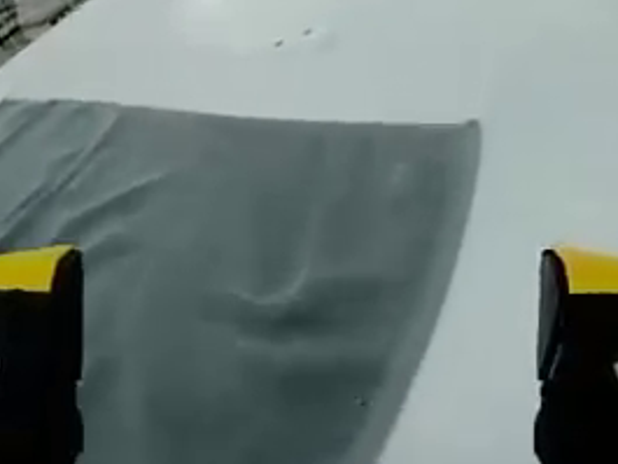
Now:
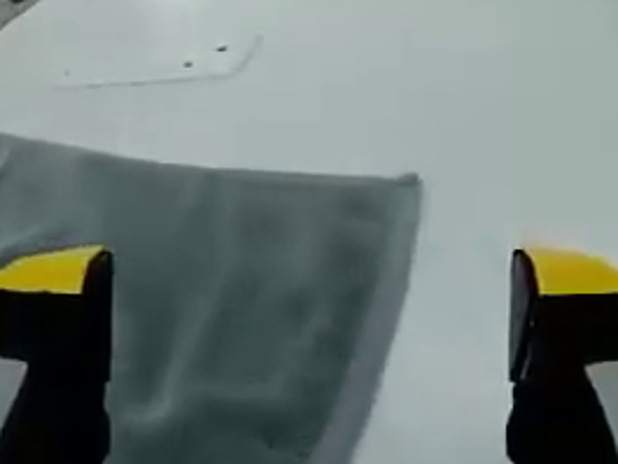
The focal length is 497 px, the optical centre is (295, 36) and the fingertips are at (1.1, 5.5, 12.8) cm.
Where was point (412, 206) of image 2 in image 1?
[474, 152]
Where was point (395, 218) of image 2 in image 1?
[460, 162]
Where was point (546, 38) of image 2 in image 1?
[571, 32]
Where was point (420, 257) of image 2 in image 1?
[477, 203]
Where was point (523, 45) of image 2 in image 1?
[552, 37]
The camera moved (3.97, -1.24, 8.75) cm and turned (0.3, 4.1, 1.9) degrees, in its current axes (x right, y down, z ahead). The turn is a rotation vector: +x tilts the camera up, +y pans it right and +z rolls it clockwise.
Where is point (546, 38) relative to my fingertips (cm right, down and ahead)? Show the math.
In image 1: (571, 32)
Lens distortion: too large to triangulate
Depth by eye ~ 29.9 cm
Right of the camera ~ 16.6 cm
Down from the camera ~ 0.2 cm
From the fingertips = (right, down, depth) - fingertips = (16.6, 0.2, 29.9) - (1.1, 5.5, 12.8) = (15.5, -5.3, 17.1) cm
Between the fingers? no
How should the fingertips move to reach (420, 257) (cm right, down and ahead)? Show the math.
In image 1: (477, 203)
Lens distortion: too large to triangulate
Depth by eye ~ 19.8 cm
Right of the camera ~ 5.5 cm
Down from the camera ~ 9.8 cm
From the fingertips = (right, down, depth) - fingertips = (5.5, 9.8, 19.8) - (1.1, 5.5, 12.8) = (4.4, 4.3, 7.0) cm
Between the fingers? no
